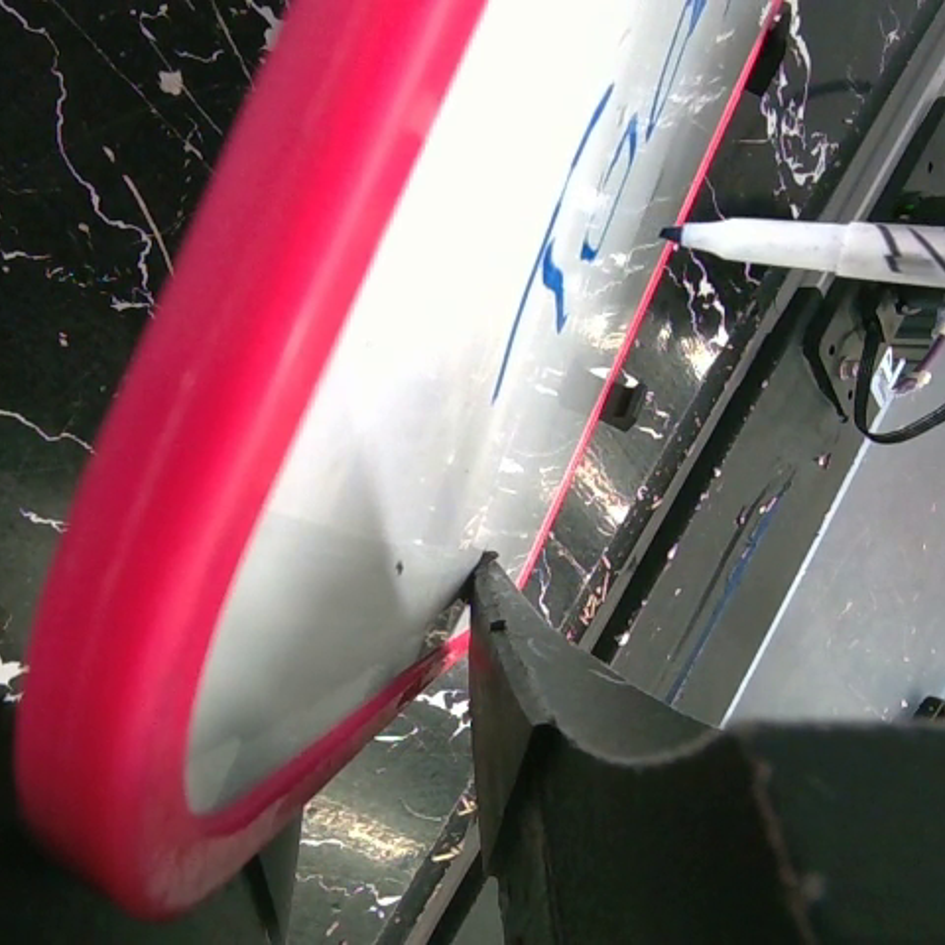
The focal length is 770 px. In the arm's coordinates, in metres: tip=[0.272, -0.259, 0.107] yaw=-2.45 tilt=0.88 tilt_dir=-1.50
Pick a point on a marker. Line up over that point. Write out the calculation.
Marker: at (942, 256)
Spot straight below the gripper: (386, 579)
Offset right in the image ~ 0.072 m
Offset up in the image ~ 0.062 m
Image right, in the arm's axes = (cos(yaw), sin(yaw)) = (cos(-2.45), sin(-2.45)) = (-0.770, -0.638)
Image up, in the arm's axes = (-sin(yaw), cos(yaw)) = (0.638, -0.770)
Move = offset right * image right + offset up * image up = 0.072 * (-0.770, -0.638) + 0.062 * (0.638, -0.770) = (-0.016, -0.094) m
New position = tip + move = (0.272, -0.259) + (-0.016, -0.094) = (0.256, -0.353) m
Distance to move = sqrt((-0.016)**2 + (-0.094)**2) = 0.095 m
Lined up before moving (within 0.02 m)? 0.095 >= 0.02, so no
